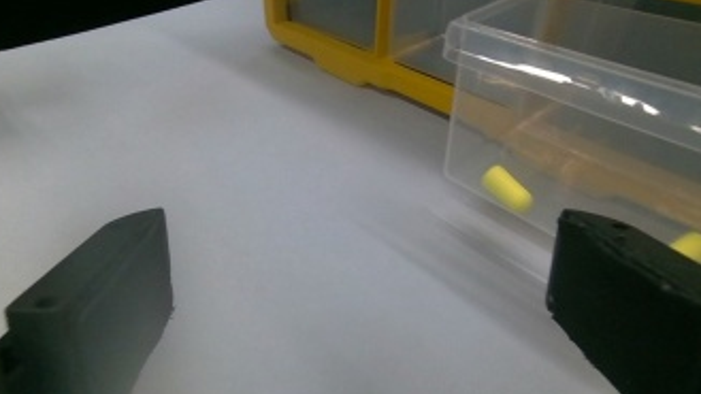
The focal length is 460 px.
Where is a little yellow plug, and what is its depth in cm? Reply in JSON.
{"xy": [503, 186], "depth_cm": 20.8}
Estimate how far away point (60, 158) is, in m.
0.304
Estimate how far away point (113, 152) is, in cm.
30.8
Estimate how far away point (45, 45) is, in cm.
46.1
